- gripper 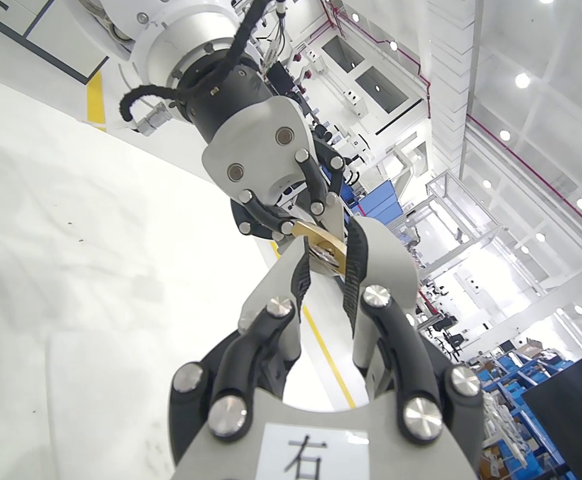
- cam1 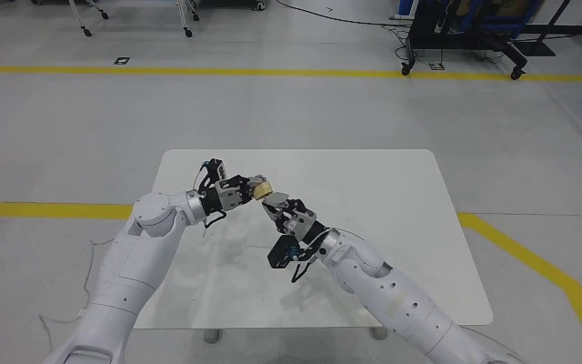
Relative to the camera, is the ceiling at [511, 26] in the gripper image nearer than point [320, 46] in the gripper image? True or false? true
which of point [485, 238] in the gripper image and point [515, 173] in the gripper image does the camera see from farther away In terms of distance to the camera, between point [485, 238] in the gripper image and point [515, 173] in the gripper image the larger belongs to point [515, 173] in the gripper image.
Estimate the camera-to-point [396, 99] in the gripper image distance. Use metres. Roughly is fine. Point [396, 99] in the gripper image appears at a camera distance of 5.9 m.
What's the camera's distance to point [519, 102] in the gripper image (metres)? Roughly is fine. The distance from the camera to point [519, 102] in the gripper image is 3.5 m.
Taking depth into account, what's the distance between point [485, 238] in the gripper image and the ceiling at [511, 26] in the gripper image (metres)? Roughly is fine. A string stretched from point [485, 238] in the gripper image to the ceiling at [511, 26] in the gripper image would measure 2.8 m.
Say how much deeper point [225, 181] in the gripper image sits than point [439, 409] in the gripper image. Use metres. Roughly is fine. The depth gap between point [439, 409] in the gripper image and the farther point [225, 181] in the gripper image is 0.1 m.
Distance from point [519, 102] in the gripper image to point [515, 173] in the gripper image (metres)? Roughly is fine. distance from point [515, 173] in the gripper image to point [519, 102] in the gripper image is roughly 1.2 m
